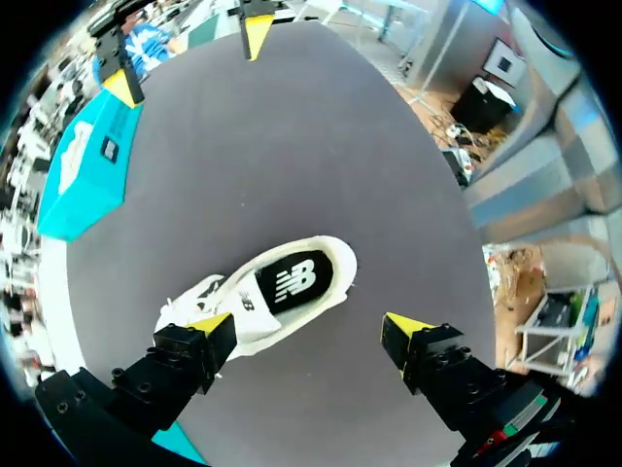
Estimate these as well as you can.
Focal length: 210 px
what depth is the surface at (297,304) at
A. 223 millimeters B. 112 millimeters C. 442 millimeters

A

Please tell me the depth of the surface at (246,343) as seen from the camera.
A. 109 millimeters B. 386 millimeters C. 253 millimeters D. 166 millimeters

D

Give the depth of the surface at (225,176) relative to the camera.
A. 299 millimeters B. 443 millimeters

A

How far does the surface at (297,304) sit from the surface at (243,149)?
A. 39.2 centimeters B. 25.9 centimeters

B

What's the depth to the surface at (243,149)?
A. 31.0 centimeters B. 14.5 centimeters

A

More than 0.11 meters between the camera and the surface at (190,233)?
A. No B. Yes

B

